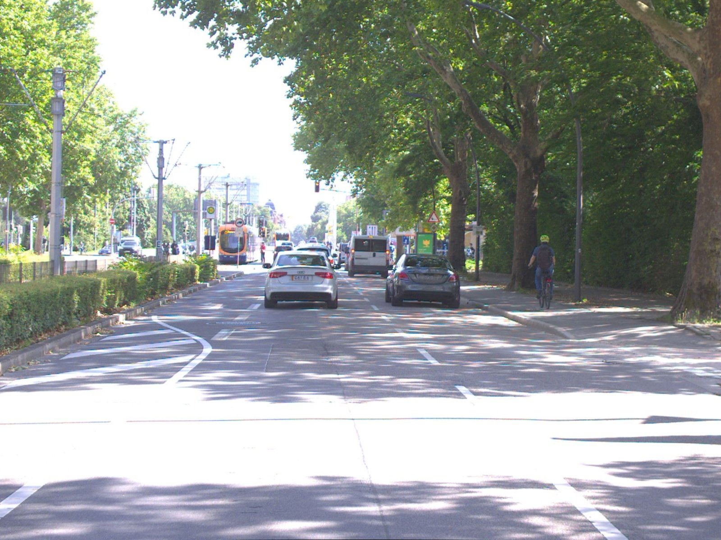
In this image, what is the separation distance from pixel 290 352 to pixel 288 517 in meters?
13.4

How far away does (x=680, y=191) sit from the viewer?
154 ft

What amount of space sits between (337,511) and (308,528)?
523 mm

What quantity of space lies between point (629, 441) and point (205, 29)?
2093 cm

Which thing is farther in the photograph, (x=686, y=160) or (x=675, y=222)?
(x=675, y=222)

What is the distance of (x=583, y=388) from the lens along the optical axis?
17.6 metres

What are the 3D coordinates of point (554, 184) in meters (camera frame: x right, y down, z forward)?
(8.16, -3.58, 64.97)

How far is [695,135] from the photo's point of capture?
4098 centimetres

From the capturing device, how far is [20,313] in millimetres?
20674

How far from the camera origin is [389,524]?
8694 mm

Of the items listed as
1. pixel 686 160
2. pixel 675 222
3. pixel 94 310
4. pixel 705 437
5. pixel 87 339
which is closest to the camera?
pixel 705 437

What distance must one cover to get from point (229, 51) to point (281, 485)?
2208cm

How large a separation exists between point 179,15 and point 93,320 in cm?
659

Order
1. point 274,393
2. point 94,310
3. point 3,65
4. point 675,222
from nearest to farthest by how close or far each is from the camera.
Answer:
point 274,393 → point 94,310 → point 675,222 → point 3,65

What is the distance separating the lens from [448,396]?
635 inches

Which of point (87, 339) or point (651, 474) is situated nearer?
point (651, 474)

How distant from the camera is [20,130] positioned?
3082 inches

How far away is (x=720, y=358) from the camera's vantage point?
73.4ft

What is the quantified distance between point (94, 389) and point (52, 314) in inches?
267

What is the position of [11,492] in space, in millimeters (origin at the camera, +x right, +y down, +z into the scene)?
(-2173, 1375, 9592)

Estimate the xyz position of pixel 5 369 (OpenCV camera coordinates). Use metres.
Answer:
(-4.24, 1.18, 18.38)

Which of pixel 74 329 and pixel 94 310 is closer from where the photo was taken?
pixel 74 329

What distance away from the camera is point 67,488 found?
973 cm
